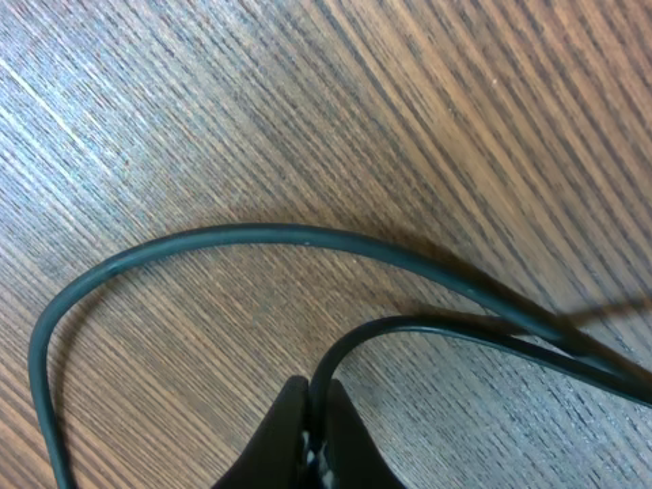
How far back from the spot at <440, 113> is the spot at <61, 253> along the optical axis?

23 mm

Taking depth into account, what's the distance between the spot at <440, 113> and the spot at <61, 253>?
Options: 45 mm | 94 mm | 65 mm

94 mm

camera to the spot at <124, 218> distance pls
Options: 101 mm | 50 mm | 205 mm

101 mm

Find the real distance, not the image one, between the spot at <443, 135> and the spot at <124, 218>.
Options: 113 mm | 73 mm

73 mm

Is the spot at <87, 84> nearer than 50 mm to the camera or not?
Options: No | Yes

No

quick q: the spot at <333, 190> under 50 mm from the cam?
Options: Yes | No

No

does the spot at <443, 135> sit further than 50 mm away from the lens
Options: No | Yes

Yes

